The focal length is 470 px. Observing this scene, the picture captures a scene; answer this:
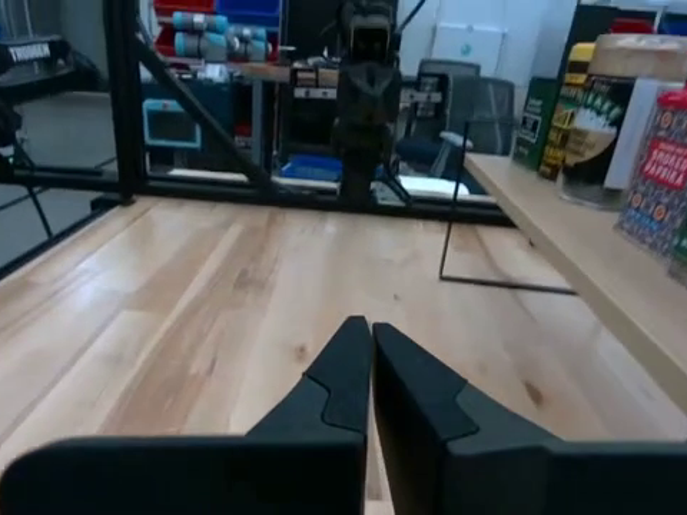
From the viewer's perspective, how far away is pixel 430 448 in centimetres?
6.4

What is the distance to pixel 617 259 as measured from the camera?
0.243 metres

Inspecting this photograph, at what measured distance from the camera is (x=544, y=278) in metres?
0.578

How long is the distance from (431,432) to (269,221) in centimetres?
63.5

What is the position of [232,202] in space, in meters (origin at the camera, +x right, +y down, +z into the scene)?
(-0.180, -0.089, 0.743)

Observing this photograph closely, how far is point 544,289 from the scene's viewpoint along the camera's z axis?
1.802 ft

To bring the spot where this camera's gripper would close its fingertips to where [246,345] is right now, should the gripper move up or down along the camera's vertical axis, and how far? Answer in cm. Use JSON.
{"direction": "down", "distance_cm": 5.5}

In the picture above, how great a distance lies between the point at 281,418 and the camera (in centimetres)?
6.2

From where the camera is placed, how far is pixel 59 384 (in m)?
0.325

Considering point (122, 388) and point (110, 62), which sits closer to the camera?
point (122, 388)

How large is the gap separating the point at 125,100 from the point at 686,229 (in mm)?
704

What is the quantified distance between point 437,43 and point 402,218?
418.2 centimetres

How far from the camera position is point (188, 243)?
1.897 ft

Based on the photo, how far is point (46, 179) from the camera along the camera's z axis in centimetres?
74.2

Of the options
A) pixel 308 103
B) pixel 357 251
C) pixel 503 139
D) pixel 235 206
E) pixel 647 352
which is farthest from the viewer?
pixel 503 139

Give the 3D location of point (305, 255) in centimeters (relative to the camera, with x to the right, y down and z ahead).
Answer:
(-4.8, -0.3, 57.8)

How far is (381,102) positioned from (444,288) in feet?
0.714

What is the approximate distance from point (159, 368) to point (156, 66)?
49.4 cm

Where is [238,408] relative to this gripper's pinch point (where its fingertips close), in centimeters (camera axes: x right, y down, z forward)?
(-8.1, 8.7, 21.3)

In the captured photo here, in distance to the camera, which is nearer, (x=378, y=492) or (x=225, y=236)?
(x=378, y=492)

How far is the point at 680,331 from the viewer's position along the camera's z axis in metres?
0.178

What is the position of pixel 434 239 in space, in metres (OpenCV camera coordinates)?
(0.128, -0.025, 0.666)

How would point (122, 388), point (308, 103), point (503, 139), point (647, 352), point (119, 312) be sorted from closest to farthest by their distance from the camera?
point (647, 352) → point (122, 388) → point (119, 312) → point (308, 103) → point (503, 139)

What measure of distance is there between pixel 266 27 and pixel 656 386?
132.96 inches

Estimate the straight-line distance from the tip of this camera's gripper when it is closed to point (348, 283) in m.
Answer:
0.409

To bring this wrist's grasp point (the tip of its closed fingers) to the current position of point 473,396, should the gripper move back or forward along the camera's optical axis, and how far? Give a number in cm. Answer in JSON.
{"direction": "back", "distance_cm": 4.0}

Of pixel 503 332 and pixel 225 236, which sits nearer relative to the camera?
pixel 503 332
